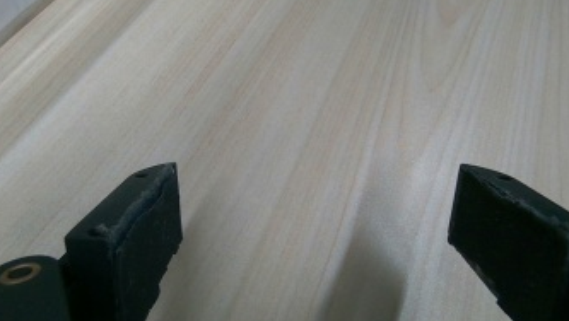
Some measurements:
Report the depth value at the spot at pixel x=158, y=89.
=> 13.3 cm.
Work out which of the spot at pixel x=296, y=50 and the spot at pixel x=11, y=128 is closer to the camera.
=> The spot at pixel x=11, y=128.
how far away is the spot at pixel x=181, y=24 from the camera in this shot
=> 14.7 cm.
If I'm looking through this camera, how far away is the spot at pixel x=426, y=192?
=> 13.2 cm.
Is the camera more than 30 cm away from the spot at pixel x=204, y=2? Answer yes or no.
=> No.
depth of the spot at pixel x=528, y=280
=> 6.7 cm.
